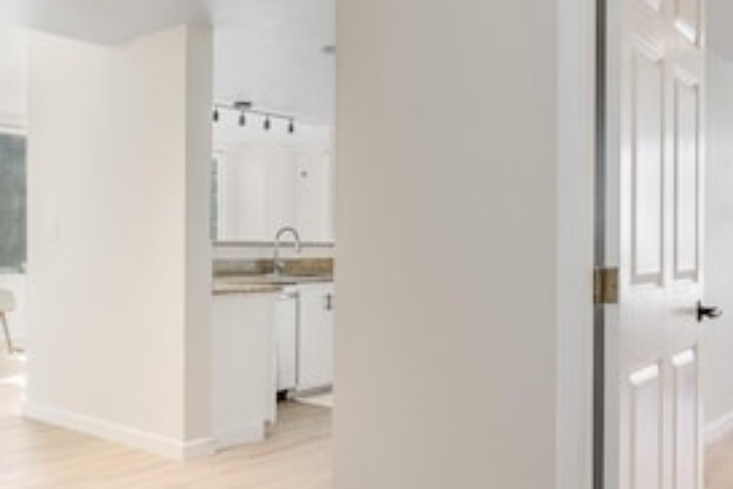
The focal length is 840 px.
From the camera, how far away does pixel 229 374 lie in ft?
15.0

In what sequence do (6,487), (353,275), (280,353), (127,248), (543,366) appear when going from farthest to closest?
(280,353)
(127,248)
(6,487)
(353,275)
(543,366)

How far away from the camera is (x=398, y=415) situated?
2.19 metres

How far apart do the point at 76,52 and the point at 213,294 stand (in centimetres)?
167

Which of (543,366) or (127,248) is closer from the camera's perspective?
(543,366)

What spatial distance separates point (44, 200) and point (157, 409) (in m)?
1.58

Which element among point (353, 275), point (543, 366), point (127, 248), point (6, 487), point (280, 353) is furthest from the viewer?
point (280, 353)

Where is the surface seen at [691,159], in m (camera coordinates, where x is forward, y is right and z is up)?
(2.51, 0.92, 0.24)

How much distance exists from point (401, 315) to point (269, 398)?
9.45 feet

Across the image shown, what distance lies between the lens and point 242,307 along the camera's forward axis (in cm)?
468

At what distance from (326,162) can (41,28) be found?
4951 mm

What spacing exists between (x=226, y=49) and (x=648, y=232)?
3.41 metres

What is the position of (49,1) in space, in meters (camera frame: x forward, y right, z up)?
(3.74, -1.46, 1.11)

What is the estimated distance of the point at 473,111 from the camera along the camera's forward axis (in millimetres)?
2038

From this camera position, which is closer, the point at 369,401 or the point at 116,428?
the point at 369,401

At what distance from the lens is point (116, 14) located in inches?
156

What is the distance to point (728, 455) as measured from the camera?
4733 millimetres

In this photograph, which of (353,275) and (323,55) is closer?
(353,275)

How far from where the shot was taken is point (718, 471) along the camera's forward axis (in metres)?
4.40

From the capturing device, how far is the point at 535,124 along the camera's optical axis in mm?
1934

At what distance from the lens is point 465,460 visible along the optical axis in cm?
206

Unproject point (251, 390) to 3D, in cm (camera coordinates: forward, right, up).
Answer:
(472, -66, -82)

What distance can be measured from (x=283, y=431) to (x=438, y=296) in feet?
10.1
